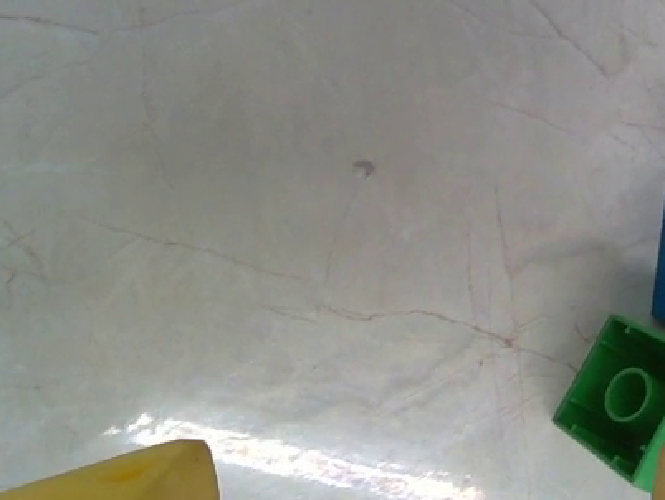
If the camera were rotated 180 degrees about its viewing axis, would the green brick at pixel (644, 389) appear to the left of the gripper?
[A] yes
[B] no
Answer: A
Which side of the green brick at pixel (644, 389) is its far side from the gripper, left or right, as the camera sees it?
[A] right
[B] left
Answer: A
